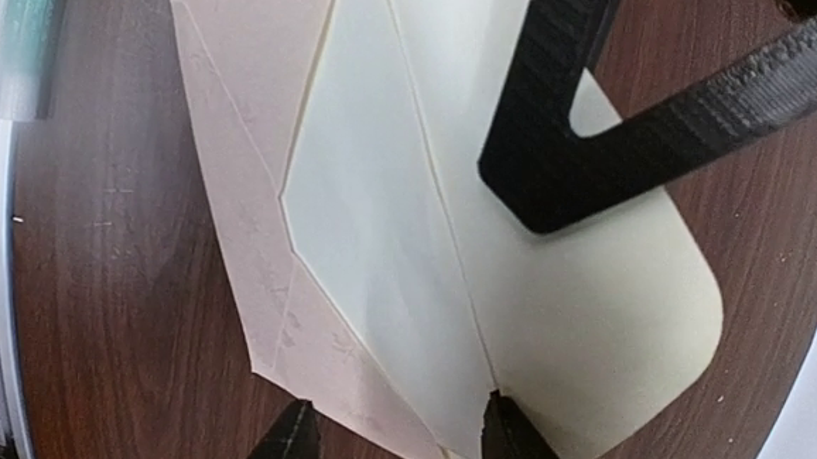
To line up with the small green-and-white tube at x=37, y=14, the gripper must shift left.
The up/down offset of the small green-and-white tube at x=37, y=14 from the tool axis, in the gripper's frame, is 8.2 centimetres up.
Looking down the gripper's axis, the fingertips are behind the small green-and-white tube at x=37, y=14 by 12.3 centimetres.
